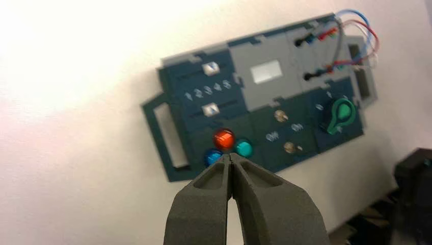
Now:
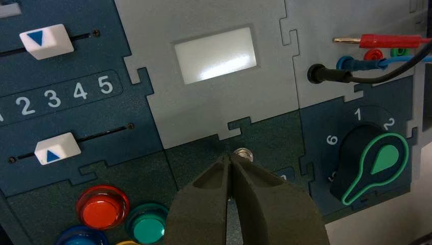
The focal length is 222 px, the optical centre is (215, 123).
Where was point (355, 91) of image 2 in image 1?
[325, 83]
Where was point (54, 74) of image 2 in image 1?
[209, 80]
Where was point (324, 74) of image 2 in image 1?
[310, 75]
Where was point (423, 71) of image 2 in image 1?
[353, 73]
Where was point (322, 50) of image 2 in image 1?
[308, 67]
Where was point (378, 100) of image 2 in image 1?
[336, 87]
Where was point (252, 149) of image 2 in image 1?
[284, 111]
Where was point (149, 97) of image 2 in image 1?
[242, 89]
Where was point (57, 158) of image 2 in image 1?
[214, 111]
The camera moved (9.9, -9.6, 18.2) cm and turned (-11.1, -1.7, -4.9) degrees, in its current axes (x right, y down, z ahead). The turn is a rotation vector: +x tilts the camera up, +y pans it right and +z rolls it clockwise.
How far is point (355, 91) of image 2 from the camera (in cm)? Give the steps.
In image 1: (325, 83)
Lens distortion: small
With the camera's turn undone = (325, 83) rotated by (11.1, 1.7, 4.9) degrees = (345, 46)
Parallax in y = 46 − 91 = -45 px
Pixels from centre = 46 − 123 = -77 px
Depth = (focal length × move down − pixels from centre × move ahead) / parallax = (222 × (-9.6) − (-77) × 18.2) / (-45) = (-2131.2 − (-1401.4)) / (-45) = -729.8 / (-45) = 16.2 cm
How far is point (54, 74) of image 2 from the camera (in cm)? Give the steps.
In image 1: (209, 80)
Lens distortion: small
With the camera's turn undone = (209, 80) rotated by (11.1, 1.7, 4.9) degrees = (221, 33)
Parallax in x = 221 − 54 = 167 px
Pixels from centre = 221 − 215 = 6 px
Depth = (focal length × move right − pixels from centre × move ahead) / parallax = (222 × 9.9 − 6 × 18.2) / 167 = (2197.8 − 109.2) / 167 = 2088.6 / 167 = 12.5 cm
